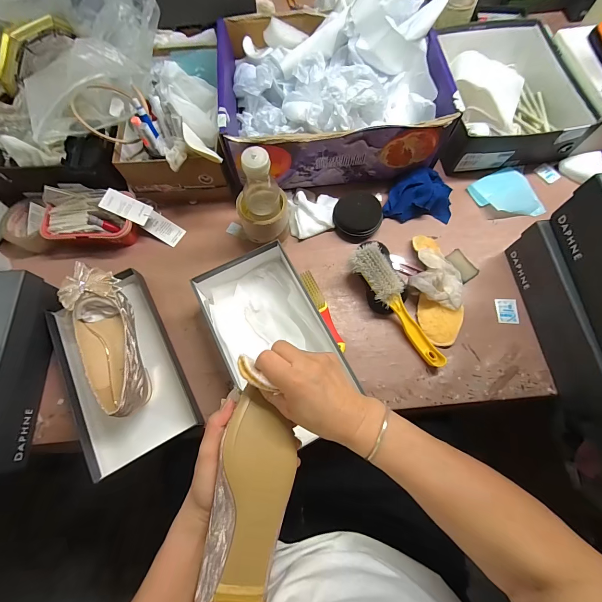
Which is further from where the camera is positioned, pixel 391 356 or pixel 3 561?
pixel 3 561

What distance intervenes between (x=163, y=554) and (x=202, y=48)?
84.9 cm

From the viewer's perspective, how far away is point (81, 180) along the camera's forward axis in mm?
546

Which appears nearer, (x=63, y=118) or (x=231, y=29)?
(x=63, y=118)

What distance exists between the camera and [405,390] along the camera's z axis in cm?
49.8

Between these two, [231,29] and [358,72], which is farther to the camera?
[231,29]

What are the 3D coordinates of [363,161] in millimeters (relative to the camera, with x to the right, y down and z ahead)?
(116, -261, 570)

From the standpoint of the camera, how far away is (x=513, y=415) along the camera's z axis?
2.827 ft

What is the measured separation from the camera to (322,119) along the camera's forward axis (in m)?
0.50

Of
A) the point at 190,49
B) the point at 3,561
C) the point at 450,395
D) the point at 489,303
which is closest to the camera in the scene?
the point at 450,395

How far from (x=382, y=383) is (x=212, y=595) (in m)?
0.34

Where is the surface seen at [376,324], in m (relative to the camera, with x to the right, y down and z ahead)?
(0.133, 0.042, 0.540)

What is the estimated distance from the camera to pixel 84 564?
3.544 feet

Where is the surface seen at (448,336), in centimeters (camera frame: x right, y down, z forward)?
(25.1, 6.0, 51.9)

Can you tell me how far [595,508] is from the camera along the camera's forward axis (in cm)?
68.9

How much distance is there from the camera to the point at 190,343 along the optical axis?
54.7cm

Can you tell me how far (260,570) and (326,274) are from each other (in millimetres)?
423

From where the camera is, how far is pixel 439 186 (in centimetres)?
57.3

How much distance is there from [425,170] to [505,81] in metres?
0.26

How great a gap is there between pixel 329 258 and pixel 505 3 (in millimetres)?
819

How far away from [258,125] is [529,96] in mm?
601

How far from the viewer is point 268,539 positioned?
29.0 cm

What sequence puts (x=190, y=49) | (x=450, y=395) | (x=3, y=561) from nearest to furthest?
(x=450, y=395)
(x=190, y=49)
(x=3, y=561)
